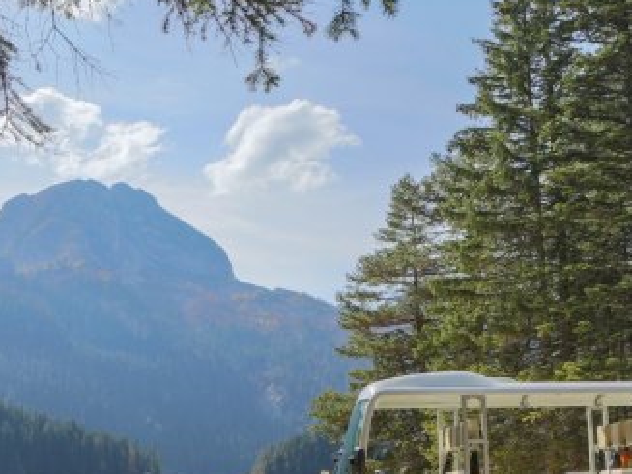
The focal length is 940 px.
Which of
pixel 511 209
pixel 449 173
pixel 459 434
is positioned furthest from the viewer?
pixel 449 173

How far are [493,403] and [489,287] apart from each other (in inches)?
659

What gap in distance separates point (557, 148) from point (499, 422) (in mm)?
8059

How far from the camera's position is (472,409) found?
37.0 feet

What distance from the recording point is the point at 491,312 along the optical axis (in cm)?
2694

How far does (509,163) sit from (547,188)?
140 cm

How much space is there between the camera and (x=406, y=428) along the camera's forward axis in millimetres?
31451

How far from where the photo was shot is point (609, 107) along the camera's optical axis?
23.9 meters

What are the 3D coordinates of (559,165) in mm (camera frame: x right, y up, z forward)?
(7036, 2058, 27154)

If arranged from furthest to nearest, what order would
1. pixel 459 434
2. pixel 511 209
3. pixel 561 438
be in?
pixel 511 209
pixel 561 438
pixel 459 434

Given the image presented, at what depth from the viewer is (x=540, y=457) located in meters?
24.8

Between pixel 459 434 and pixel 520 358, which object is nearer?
pixel 459 434

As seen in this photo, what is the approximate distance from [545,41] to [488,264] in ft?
22.6

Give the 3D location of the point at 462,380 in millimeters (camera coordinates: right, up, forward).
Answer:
(1764, -1716, 11248)

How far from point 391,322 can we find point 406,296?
1234 mm

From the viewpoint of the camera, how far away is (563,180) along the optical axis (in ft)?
81.7

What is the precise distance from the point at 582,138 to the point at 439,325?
27.3 ft

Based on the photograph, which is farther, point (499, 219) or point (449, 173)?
point (449, 173)

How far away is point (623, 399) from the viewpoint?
1176 centimetres

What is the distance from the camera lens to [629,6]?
963 inches

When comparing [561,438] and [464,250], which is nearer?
[561,438]

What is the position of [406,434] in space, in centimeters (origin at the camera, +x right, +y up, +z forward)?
(303, -657, 3125)

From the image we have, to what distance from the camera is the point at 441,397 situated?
11178 mm
